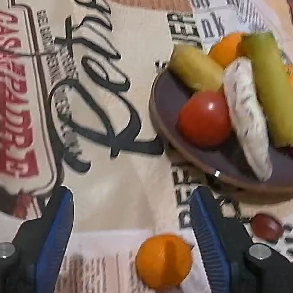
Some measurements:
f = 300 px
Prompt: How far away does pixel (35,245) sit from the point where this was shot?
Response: 8.0 centimeters

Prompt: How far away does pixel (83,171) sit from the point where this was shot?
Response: 24.2 centimeters

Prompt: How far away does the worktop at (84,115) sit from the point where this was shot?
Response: 27.3 centimeters

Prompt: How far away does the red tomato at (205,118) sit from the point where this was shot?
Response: 23.9 centimeters

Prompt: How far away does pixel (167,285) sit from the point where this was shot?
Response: 17.9 centimeters

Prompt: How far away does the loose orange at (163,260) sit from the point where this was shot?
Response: 17.8 centimeters

